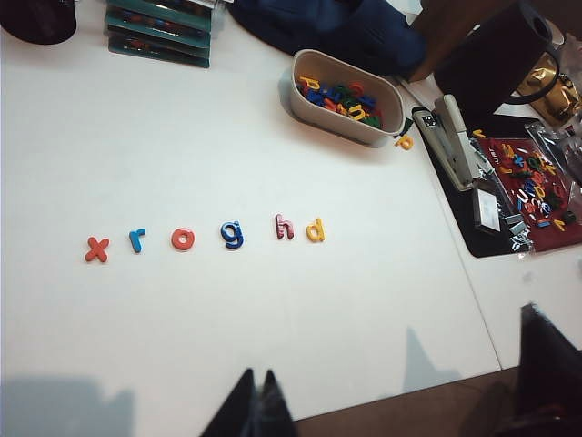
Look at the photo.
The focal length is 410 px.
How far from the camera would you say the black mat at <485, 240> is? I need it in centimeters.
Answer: Approximately 65.5 cm.
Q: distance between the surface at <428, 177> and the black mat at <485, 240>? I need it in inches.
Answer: Somewhere around 5.2 in.
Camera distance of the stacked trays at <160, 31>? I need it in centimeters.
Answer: 54.3 cm, roughly.
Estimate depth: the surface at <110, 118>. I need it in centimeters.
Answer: I'd say 49.0 cm.
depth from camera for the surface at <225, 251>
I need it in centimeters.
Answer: It's roughly 47.4 cm from the lens.
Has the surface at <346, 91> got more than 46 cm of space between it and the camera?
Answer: yes
